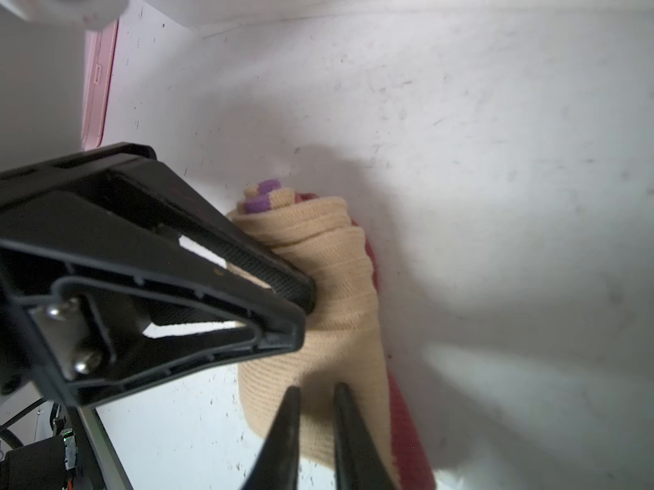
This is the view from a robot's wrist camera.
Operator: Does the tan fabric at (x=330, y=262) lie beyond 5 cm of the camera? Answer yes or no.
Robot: Yes
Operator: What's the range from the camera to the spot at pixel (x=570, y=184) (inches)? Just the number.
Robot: 3.2
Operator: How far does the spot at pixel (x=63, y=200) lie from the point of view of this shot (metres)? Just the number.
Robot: 0.071
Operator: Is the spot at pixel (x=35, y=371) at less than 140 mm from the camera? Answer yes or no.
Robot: Yes
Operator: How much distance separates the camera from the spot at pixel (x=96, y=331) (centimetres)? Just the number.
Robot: 8.1
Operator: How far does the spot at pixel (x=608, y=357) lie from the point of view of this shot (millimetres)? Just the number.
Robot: 78
